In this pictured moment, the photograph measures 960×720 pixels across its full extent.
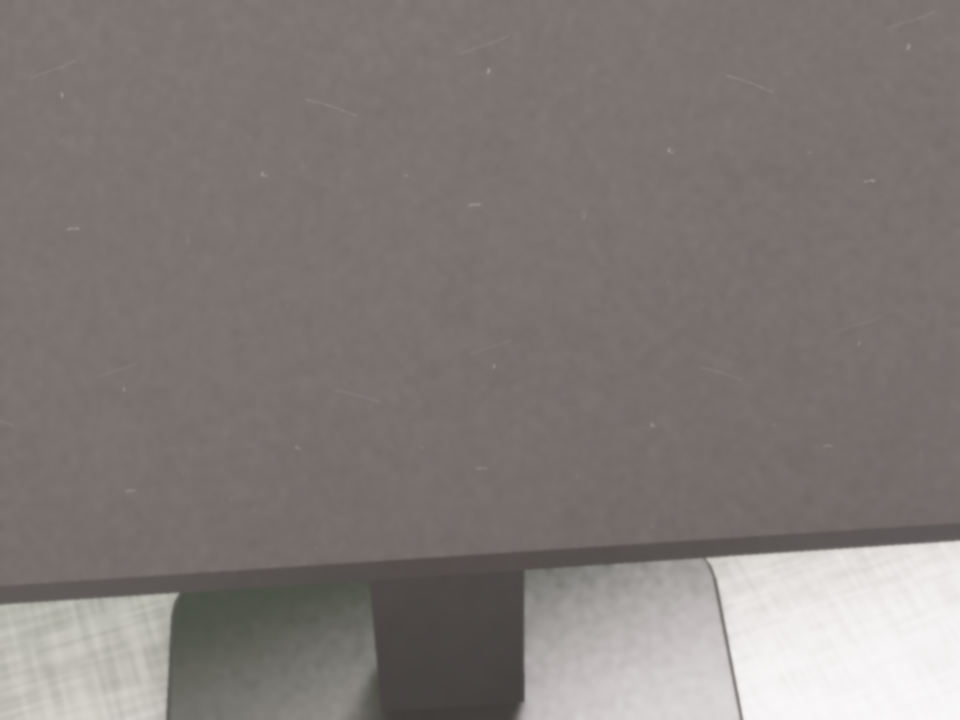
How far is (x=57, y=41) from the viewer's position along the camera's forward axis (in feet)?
1.715

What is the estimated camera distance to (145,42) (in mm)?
525

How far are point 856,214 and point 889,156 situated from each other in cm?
2.3

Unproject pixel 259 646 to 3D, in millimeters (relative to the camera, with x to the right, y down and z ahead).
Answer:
(-87, 113, 789)

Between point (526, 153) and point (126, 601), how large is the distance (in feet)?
1.114

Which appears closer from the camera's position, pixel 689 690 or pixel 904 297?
pixel 904 297

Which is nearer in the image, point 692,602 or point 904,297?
point 904,297

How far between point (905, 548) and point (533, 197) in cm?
32.8

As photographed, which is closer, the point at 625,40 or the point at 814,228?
the point at 625,40

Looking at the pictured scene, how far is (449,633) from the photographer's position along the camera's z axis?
734 mm

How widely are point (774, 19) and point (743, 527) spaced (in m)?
0.212

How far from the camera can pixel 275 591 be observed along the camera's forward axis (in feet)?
2.649

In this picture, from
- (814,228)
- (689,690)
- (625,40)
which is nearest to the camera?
(625,40)

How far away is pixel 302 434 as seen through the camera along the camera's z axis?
0.637 m

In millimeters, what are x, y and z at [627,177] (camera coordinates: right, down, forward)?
(42, -52, 570)

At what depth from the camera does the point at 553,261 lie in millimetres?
591

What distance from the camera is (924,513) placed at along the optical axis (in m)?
0.687

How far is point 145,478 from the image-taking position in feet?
2.121

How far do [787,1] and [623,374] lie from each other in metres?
0.144

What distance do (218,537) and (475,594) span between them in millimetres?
101

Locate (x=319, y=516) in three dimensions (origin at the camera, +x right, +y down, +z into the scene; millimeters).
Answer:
(-53, 52, 666)

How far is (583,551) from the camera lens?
690mm

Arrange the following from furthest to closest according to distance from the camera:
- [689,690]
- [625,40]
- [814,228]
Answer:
[689,690], [814,228], [625,40]
